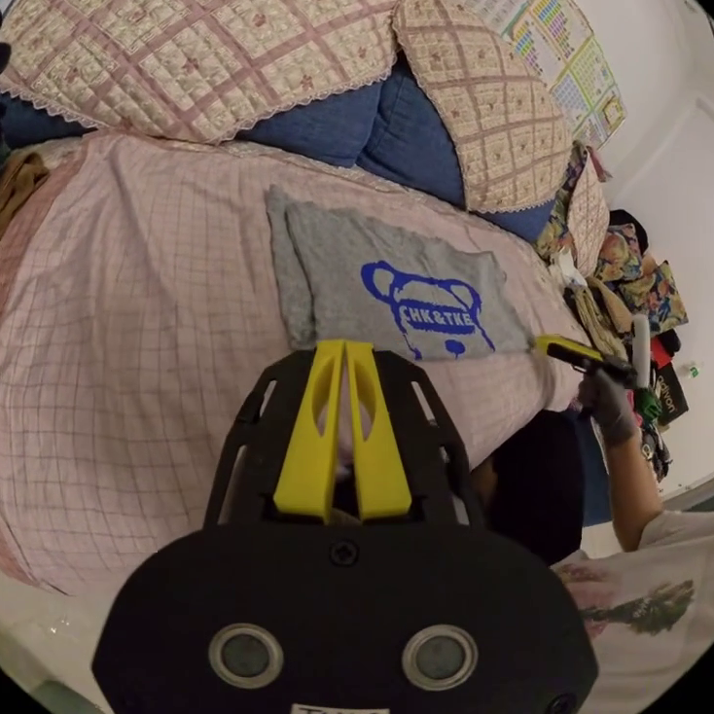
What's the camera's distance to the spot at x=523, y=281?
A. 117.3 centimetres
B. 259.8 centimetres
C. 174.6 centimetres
A

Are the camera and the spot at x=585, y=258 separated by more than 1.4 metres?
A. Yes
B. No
A

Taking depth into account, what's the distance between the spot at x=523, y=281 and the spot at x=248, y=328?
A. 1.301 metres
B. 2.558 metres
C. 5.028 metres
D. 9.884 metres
A

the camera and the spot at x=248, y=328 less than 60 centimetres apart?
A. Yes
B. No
A

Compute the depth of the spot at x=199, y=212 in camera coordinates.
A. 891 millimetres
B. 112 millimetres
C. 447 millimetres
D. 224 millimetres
C

